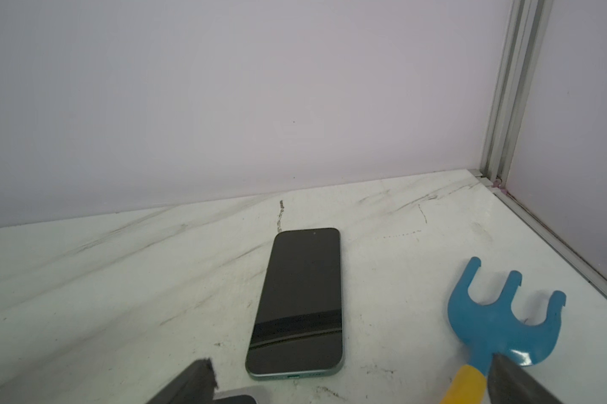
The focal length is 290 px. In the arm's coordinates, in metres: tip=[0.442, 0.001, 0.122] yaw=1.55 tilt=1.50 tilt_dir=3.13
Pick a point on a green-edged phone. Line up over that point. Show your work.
Green-edged phone: pixel (297, 305)
Going straight down, the gripper lands: below the image
Gap right in the image ≈ -0.048 m
Gap up in the image ≈ 0.112 m
Image right, in the arm's axes = (cos(yaw), sin(yaw)) = (cos(1.55), sin(1.55)) = (0.021, 1.000)
Image up, in the arm's axes = (-sin(yaw), cos(yaw)) = (-1.000, 0.021)
Move = gap right × image right + gap up × image up = -0.048 × (0.021, 1.000) + 0.112 × (-1.000, 0.021) = (-0.113, -0.046) m
Goal = tip + move = (0.442, 0.001) + (-0.113, -0.046) = (0.329, -0.045) m
Distance to move = √((-0.113)² + (-0.046)²) = 0.122 m
Already lined up (within 0.02 m)? 0.122 ≥ 0.02, so no
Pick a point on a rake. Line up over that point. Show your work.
Rake: pixel (504, 318)
Going straight down, the gripper lands: below the image
Gap right in the image ≈ 0.107 m
Gap up in the image ≈ 0.084 m
Image right, in the arm's axes = (cos(yaw), sin(yaw)) = (cos(1.55), sin(1.55)) = (0.021, 1.000)
Image up, in the arm's axes = (-sin(yaw), cos(yaw)) = (-1.000, 0.021)
Move = gap right × image right + gap up × image up = 0.107 × (0.021, 1.000) + 0.084 × (-1.000, 0.021) = (-0.082, 0.109) m
Goal = tip + move = (0.442, 0.001) + (-0.082, 0.109) = (0.360, 0.110) m
Distance to move = √((-0.082)² + 0.109²) = 0.136 m
Already lined up (within 0.02 m)? 0.136 ≥ 0.02, so no
